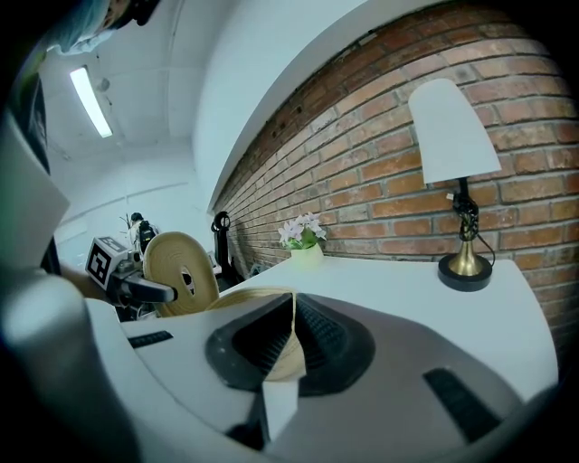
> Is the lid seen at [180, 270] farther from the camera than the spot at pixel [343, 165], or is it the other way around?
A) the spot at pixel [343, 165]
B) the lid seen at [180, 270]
A
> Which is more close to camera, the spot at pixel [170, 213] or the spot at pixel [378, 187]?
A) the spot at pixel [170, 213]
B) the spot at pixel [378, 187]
B
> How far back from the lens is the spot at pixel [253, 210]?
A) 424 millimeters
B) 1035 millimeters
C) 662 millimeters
B
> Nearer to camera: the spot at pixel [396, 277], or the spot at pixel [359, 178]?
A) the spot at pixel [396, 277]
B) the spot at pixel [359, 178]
A
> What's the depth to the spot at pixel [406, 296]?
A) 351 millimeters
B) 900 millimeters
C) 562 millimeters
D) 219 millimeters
D
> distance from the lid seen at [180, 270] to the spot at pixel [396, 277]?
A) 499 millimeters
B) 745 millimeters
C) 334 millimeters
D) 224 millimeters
A
